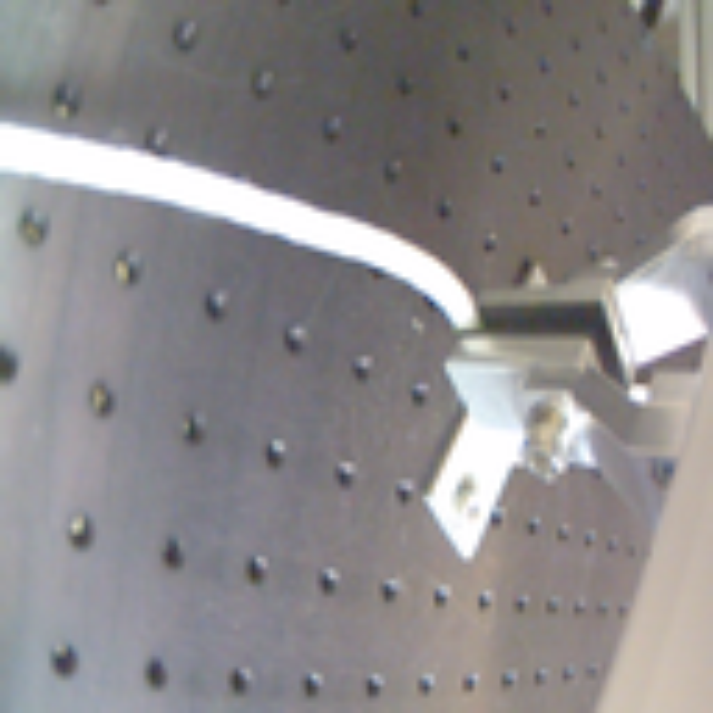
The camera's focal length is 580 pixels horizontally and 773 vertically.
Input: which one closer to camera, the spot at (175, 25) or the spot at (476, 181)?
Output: The spot at (175, 25)
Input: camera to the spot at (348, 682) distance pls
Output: Roughly 17.5 cm
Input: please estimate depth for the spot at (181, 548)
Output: Roughly 14.4 cm
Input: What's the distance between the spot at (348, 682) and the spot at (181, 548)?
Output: Roughly 6.7 cm
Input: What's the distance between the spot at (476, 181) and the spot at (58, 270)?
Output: Roughly 14.9 cm
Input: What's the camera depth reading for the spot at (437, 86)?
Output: Roughly 20.2 cm
